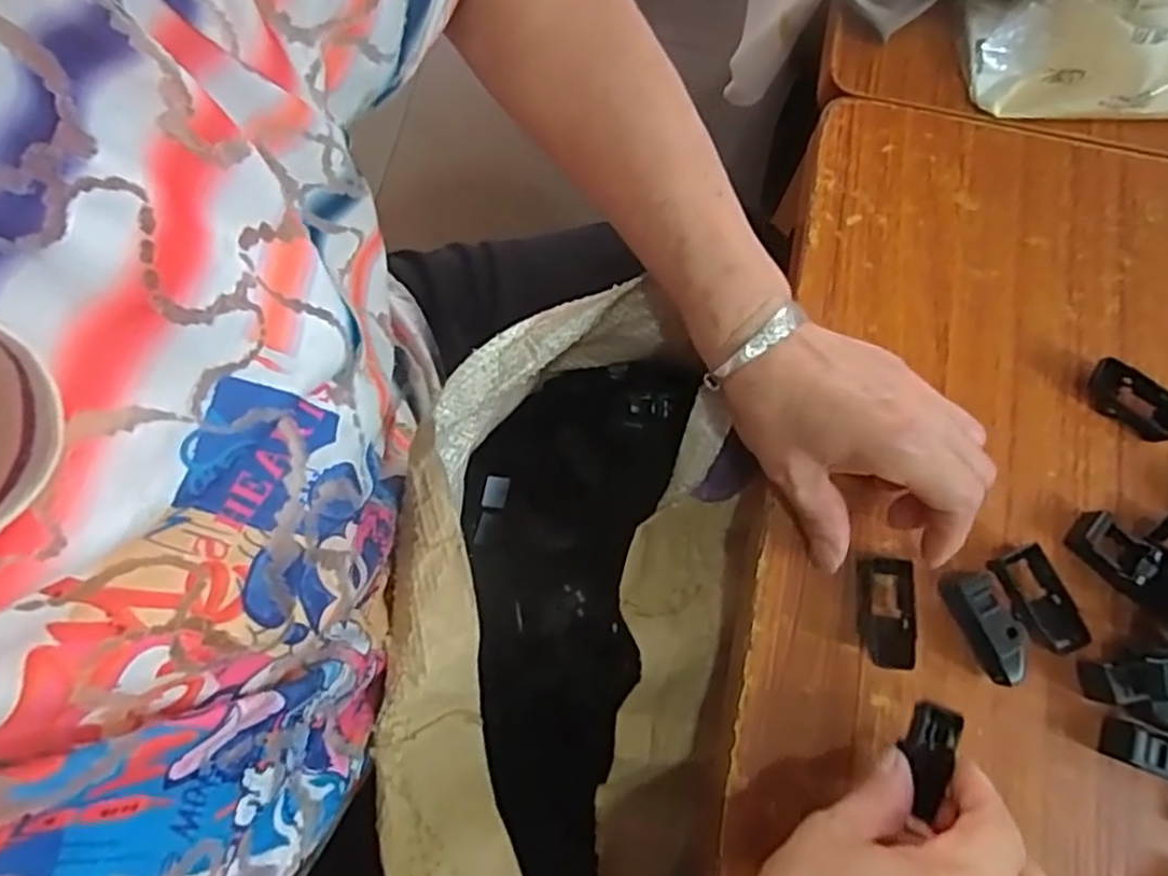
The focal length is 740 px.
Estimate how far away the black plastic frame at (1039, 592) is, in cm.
36.5
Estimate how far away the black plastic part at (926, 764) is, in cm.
32.3
